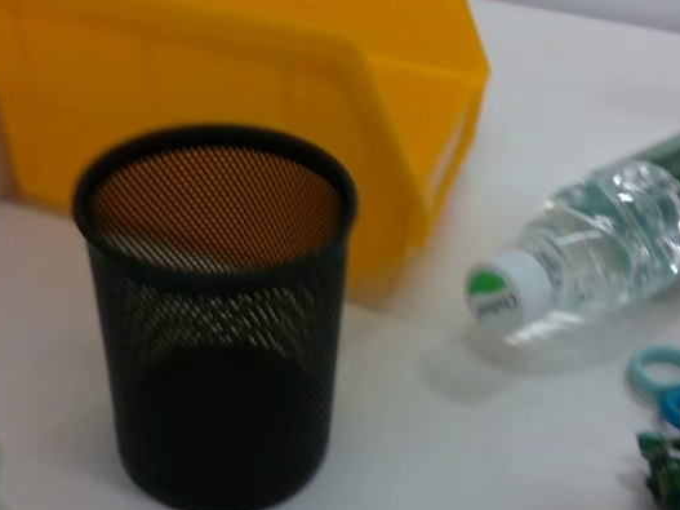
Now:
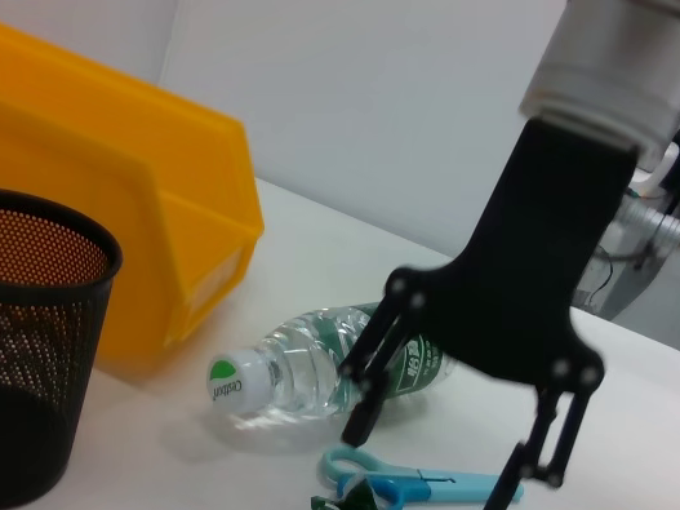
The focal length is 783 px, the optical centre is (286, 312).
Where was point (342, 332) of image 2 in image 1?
[627, 200]
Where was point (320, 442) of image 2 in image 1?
[618, 341]
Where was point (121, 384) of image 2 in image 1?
[359, 309]
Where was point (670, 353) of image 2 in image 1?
out of view
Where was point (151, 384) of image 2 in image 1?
[393, 302]
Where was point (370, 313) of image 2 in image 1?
[658, 161]
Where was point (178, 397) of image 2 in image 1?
[428, 313]
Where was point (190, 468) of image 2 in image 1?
[467, 408]
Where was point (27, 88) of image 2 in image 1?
out of view
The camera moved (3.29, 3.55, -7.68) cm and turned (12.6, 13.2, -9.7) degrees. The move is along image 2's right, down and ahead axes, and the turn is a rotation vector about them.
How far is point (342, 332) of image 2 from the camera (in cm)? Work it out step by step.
Same point in image 1: (627, 200)
Lens distortion: small
Corrected for the turn = (627, 200) rotated by (-12.6, -13.2, 9.7) degrees = (428, 415)
Disparity in x = 428 − 342 = 86 px
Pixels from centre = 428 − 286 = 142 px
Depth = (focal length × move right − pixels from centre × move ahead) / disparity = (783 × 3.29 − 142 × (-7.68)) / 86 = (2576.07 − (-1090.56)) / 86 = 3666.63 / 86 = 42.6 cm
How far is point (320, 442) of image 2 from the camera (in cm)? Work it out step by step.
Same point in image 1: (618, 341)
Lens distortion: small
Corrected for the turn = (618, 341) rotated by (-12.6, -13.2, 9.7) degrees = (406, 550)
Disparity in y = 550 − 442 = 108 px
Pixels from centre = 550 − 312 = 238 px
Depth = (focal length × move down − pixels from centre × move ahead) / disparity = (783 × 3.55 − 238 × (-7.68)) / 108 = (2779.65 − (-1827.84)) / 108 = 4607.49 / 108 = 42.7 cm
